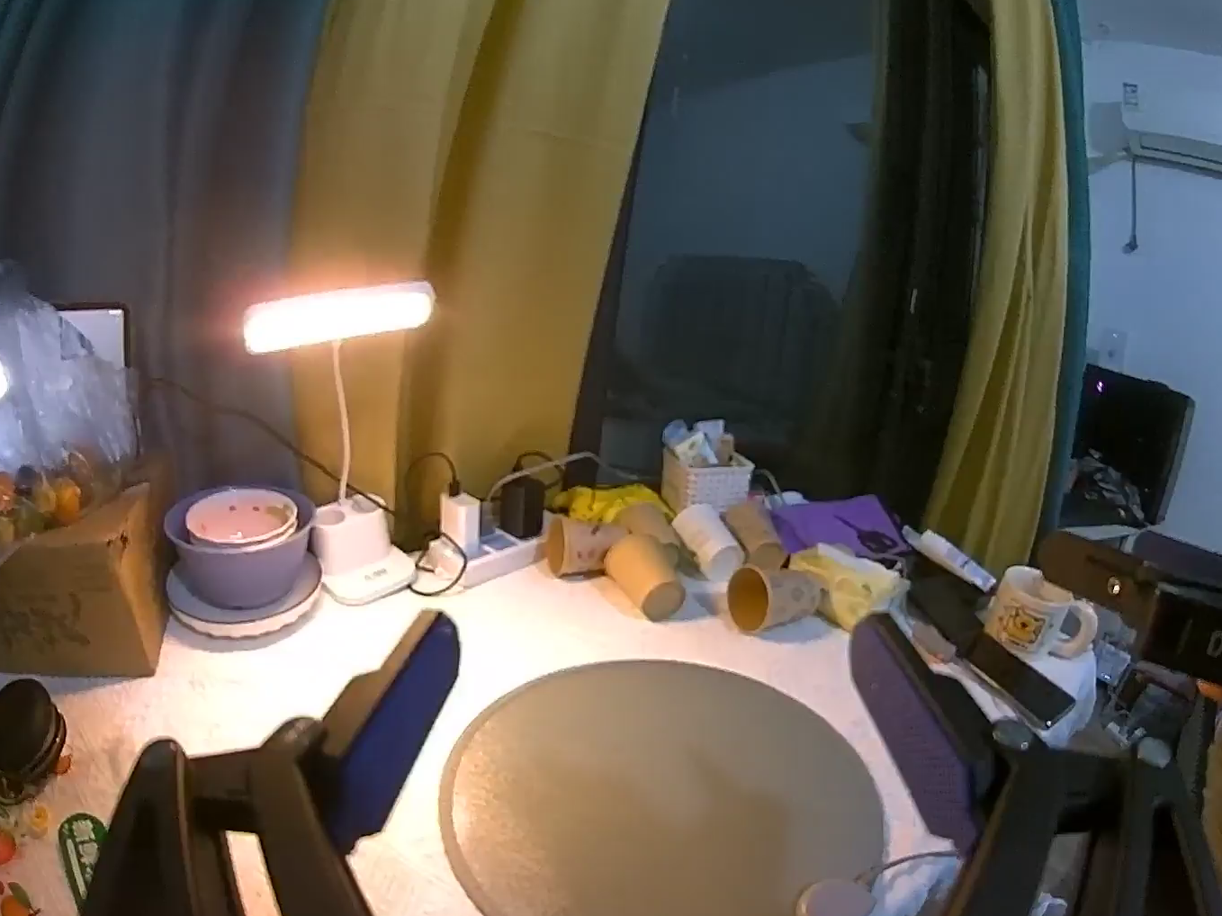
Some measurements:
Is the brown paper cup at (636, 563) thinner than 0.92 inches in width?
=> No.
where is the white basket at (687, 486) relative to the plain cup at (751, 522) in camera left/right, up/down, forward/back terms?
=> 3.2 inches left / 1.8 inches up / 0.7 inches forward.
